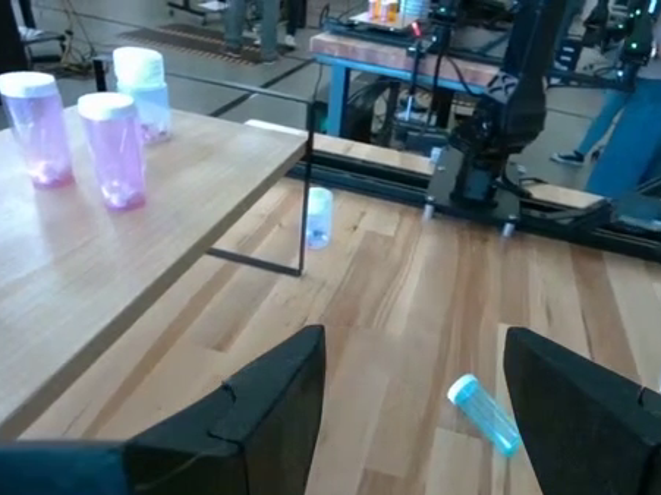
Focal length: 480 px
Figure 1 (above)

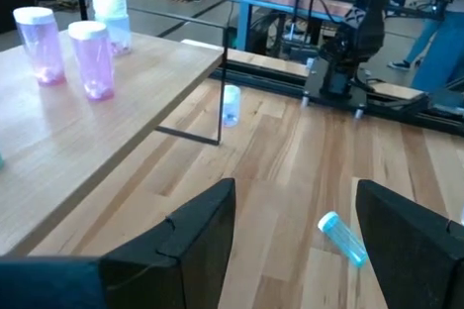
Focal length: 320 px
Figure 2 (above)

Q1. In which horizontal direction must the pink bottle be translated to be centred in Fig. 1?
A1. right

